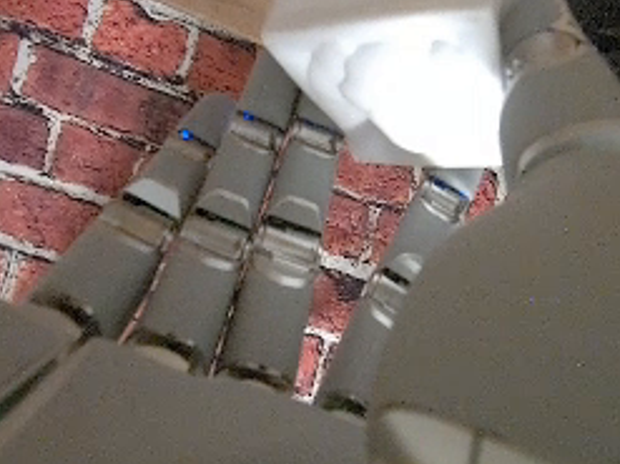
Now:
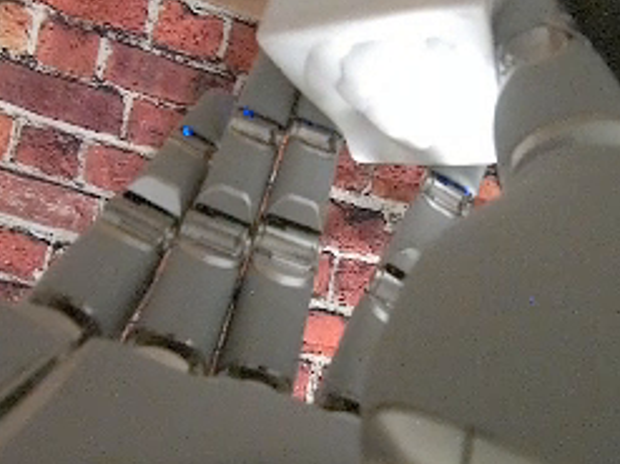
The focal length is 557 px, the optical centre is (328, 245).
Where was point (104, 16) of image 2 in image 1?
[26, 11]
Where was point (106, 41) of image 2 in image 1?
[28, 45]
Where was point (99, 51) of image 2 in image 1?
[17, 57]
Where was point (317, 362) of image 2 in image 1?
out of view
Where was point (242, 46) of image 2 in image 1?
[210, 64]
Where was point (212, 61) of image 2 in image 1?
[170, 81]
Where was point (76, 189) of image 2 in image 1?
out of view
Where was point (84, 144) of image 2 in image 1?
out of view
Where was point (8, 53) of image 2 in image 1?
out of view
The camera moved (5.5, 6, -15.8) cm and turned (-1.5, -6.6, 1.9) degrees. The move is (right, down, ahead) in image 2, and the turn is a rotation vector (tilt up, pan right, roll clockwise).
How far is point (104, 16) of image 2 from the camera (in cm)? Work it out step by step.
In image 1: (26, 11)
Lens distortion: small, but non-square pixels can throw off triangulation
Depth by eye ≈ 75.1 cm
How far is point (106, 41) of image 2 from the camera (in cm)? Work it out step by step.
In image 1: (28, 45)
Lens distortion: small, but non-square pixels can throw off triangulation
Depth by eye ≈ 75.6 cm
